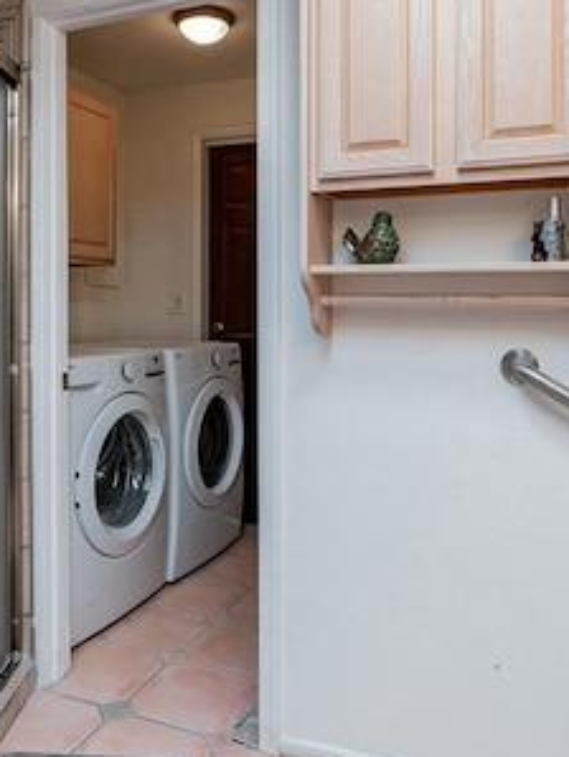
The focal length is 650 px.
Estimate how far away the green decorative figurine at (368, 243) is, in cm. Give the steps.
Edge pixels: (341, 239), (400, 240)
Physical span: about 13.5 cm
Span in the image = sqrt((400 - 341)^2 + (240 - 239)^2) = 59 px
Distance from the camera = focal length * physical span / span in the image = 650 * 13.5 / 59 = 148.7 cm
